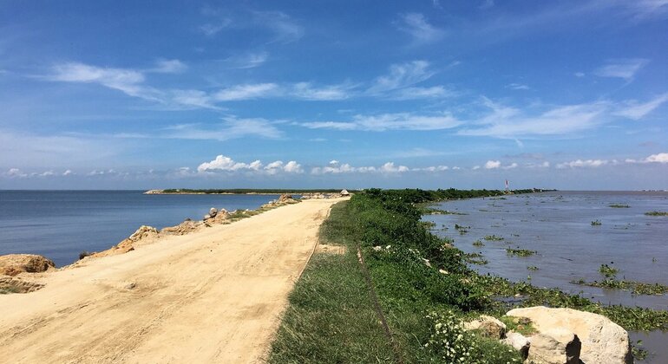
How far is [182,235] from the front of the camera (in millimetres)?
21031

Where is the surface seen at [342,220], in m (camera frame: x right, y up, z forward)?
(0.48, -2.24, 25.66)

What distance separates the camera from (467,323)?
6.99 meters

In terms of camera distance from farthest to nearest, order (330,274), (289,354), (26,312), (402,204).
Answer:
1. (402,204)
2. (330,274)
3. (26,312)
4. (289,354)

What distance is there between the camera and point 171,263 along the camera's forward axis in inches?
532

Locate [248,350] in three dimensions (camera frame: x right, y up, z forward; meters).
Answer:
(-1.30, -2.57, 6.73)

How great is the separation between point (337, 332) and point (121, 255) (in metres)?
11.3

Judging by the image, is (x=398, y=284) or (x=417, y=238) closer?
(x=398, y=284)

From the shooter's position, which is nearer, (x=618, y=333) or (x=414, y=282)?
(x=618, y=333)

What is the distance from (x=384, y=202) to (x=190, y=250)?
20156 millimetres

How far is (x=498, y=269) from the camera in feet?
52.1

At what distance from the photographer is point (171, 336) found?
24.2 feet

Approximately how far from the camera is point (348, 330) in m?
6.99

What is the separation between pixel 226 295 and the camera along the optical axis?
997 cm

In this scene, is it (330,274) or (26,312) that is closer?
(26,312)

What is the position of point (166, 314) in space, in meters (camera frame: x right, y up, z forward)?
(-3.25, -2.57, 8.57)

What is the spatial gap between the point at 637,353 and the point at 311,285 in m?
6.30

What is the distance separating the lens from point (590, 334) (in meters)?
6.88

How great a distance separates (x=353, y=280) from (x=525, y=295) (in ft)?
16.9

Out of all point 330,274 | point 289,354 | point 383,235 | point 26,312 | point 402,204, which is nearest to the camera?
point 289,354

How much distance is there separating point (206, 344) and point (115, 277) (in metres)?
5.80

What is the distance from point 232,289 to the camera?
10492mm

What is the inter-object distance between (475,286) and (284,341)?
6664 mm
